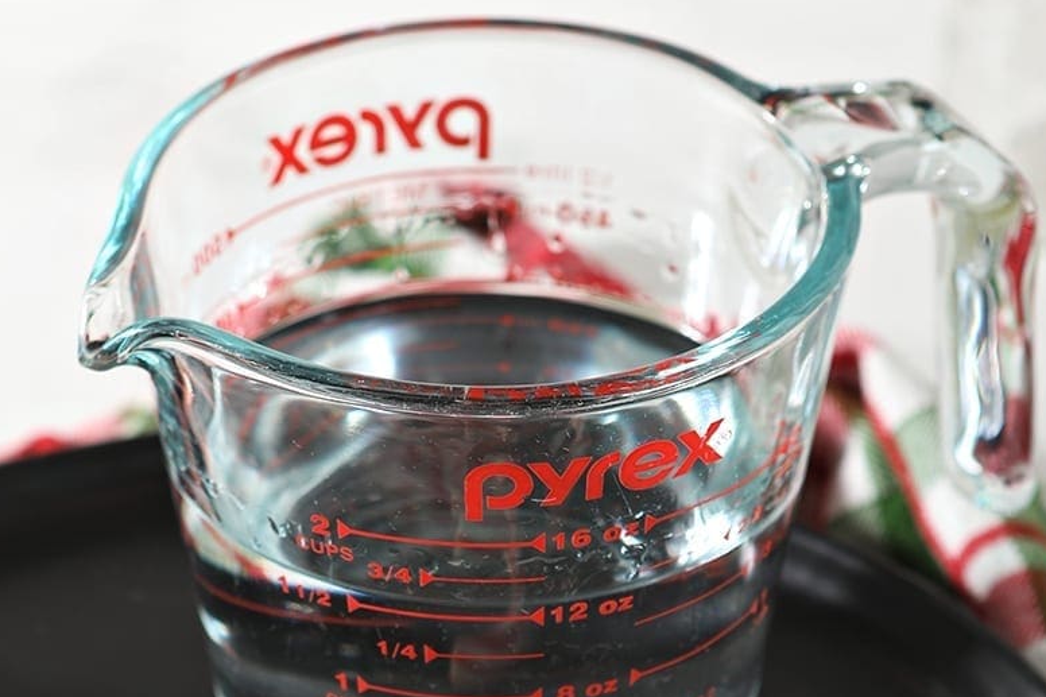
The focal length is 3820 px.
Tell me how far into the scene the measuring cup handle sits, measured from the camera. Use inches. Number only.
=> 24.1
